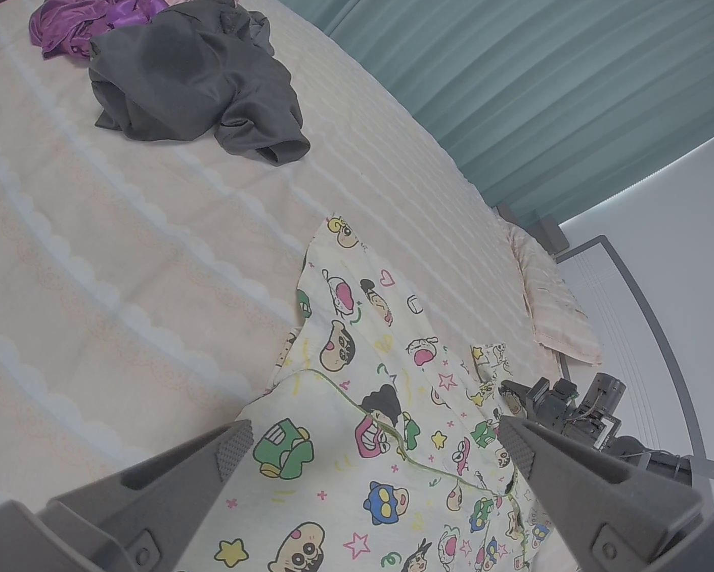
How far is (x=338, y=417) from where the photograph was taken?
190 mm

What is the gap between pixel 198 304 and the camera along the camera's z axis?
0.608ft

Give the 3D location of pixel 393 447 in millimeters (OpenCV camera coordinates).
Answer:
(33, 152, 221)

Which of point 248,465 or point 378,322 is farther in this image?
point 378,322

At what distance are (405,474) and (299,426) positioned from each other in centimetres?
13.2

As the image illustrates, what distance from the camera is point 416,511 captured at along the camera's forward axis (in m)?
0.21

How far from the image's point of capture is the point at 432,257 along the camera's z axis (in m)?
0.47

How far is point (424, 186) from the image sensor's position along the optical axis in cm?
63.6

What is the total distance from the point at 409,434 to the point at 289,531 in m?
0.15

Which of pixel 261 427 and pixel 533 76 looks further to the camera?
pixel 533 76

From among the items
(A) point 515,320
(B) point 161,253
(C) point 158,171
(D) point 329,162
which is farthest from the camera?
(A) point 515,320

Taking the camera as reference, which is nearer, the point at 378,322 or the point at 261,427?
the point at 261,427

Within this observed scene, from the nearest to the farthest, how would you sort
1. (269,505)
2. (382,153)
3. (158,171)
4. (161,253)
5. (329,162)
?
(269,505)
(161,253)
(158,171)
(329,162)
(382,153)

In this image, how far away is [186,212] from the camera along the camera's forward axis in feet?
0.69

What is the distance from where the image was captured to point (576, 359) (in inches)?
33.54

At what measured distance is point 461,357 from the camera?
0.39m

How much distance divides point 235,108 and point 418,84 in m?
1.26

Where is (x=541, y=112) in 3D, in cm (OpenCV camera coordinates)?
(93.0, -90.8, 101.0)

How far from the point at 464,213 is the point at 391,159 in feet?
1.17

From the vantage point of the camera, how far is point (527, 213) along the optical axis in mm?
1469

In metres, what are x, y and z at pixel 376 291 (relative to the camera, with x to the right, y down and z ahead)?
(0.024, 0.007, 0.318)

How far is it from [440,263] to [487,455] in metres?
0.34

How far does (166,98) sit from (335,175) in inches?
9.77
